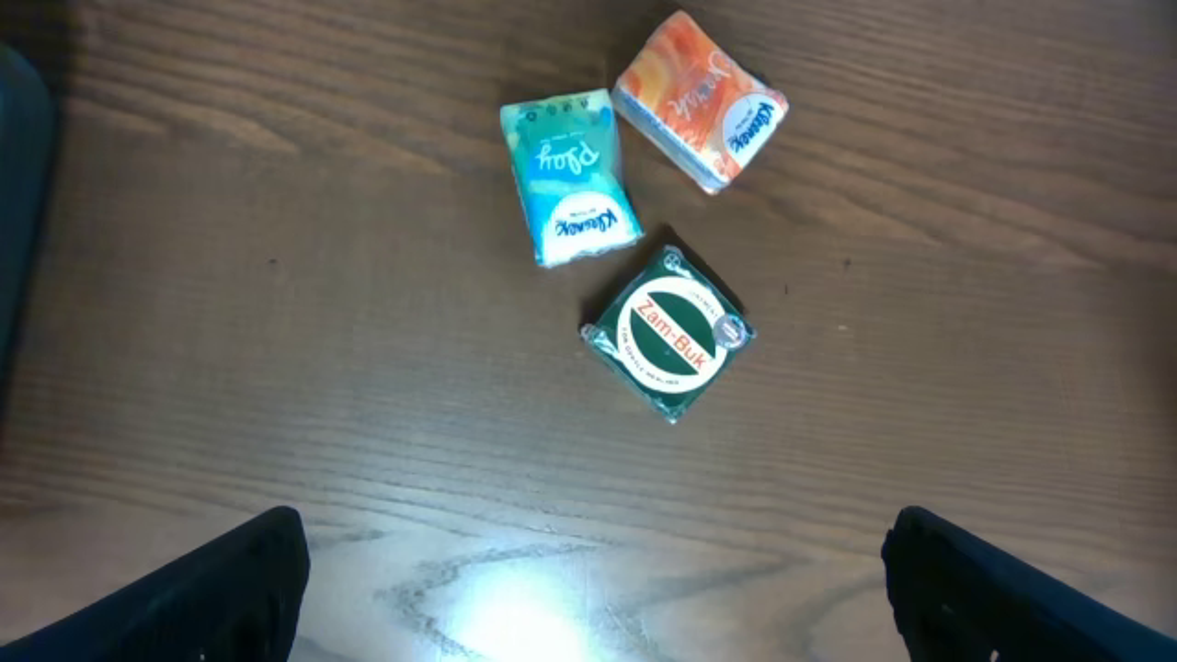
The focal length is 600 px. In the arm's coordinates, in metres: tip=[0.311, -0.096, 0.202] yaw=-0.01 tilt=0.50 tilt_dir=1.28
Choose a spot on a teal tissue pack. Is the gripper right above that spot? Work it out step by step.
Teal tissue pack: at (572, 179)
Spot straight below the gripper: (530, 406)
Offset right in the image ≈ 0.016 m
Offset up in the image ≈ 0.107 m
Image right, in the arm's axes = (cos(yaw), sin(yaw)) = (cos(-0.01), sin(-0.01)) = (1.000, -0.010)
Image up, in the arm's axes = (-sin(yaw), cos(yaw)) = (0.010, 1.000)
Move = offset right * image right + offset up * image up = 0.016 * (1.000, -0.010) + 0.107 * (0.010, 1.000) = (0.017, 0.107) m
Target = tip + move = (0.311, -0.096) + (0.017, 0.107) = (0.328, 0.011) m
Length of the move = sqrt(0.017^2 + 0.107^2) = 0.108 m
Lined up (within 0.02 m)? 0.108 >= 0.02, so no
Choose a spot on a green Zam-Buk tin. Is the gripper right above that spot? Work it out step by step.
Green Zam-Buk tin: at (670, 331)
Spot straight below the gripper: (530, 406)
Offset right in the image ≈ 0.066 m
Offset up in the image ≈ 0.039 m
Image right, in the arm's axes = (cos(yaw), sin(yaw)) = (cos(-0.01), sin(-0.01)) = (1.000, -0.010)
Image up, in the arm's axes = (-sin(yaw), cos(yaw)) = (0.010, 1.000)
Move = offset right * image right + offset up * image up = 0.066 * (1.000, -0.010) + 0.039 * (0.010, 1.000) = (0.066, 0.038) m
Target = tip + move = (0.311, -0.096) + (0.066, 0.038) = (0.377, -0.058) m
Length of the move = sqrt(0.066^2 + 0.038^2) = 0.076 m
Lined up (within 0.02 m)? 0.076 >= 0.02, so no
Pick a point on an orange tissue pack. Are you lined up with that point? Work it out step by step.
Orange tissue pack: at (699, 102)
Spot straight below the gripper: (530, 406)
Offset right in the image ≈ 0.077 m
Offset up in the image ≈ 0.149 m
Image right, in the arm's axes = (cos(yaw), sin(yaw)) = (cos(-0.01), sin(-0.01)) = (1.000, -0.010)
Image up, in the arm's axes = (-sin(yaw), cos(yaw)) = (0.010, 1.000)
Move = offset right * image right + offset up * image up = 0.077 * (1.000, -0.010) + 0.149 * (0.010, 1.000) = (0.078, 0.148) m
Target = tip + move = (0.311, -0.096) + (0.078, 0.148) = (0.389, 0.052) m
Length of the move = sqrt(0.078^2 + 0.148^2) = 0.167 m
Lined up (within 0.02 m)? 0.167 >= 0.02, so no
